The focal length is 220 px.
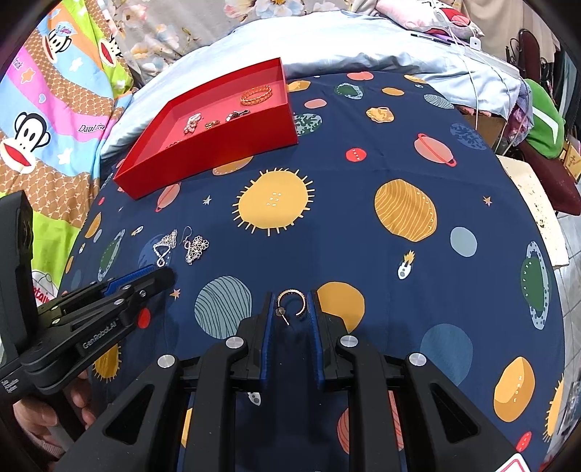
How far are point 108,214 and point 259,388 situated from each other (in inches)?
14.49

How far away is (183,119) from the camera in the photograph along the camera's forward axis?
14.04 inches

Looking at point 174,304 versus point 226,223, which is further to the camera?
point 226,223

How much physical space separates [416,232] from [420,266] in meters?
0.026

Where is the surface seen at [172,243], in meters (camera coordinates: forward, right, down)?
(0.196, -0.115, -0.001)

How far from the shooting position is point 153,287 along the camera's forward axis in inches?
5.62

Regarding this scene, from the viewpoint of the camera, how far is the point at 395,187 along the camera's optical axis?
0.166m

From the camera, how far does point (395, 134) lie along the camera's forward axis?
0.648ft

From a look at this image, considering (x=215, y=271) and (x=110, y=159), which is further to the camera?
(x=110, y=159)

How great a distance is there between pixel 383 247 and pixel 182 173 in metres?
0.227

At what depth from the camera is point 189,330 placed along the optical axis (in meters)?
0.149

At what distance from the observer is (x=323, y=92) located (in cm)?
27.5

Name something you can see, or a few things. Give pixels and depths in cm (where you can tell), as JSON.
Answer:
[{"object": "tray", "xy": [203, 160], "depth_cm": 22.3}, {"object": "navy planet-print cloth", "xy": [399, 174], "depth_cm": 17.1}, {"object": "pale blue quilt", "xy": [363, 47]}, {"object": "rose-gold hoop earring", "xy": [291, 301]}]

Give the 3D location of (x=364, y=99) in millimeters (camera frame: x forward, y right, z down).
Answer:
(246, 98, -195)

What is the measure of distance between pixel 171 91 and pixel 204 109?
216 mm

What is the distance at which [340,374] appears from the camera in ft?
0.218

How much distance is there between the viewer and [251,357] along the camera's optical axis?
7.3 centimetres

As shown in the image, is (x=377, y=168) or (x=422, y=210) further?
(x=377, y=168)
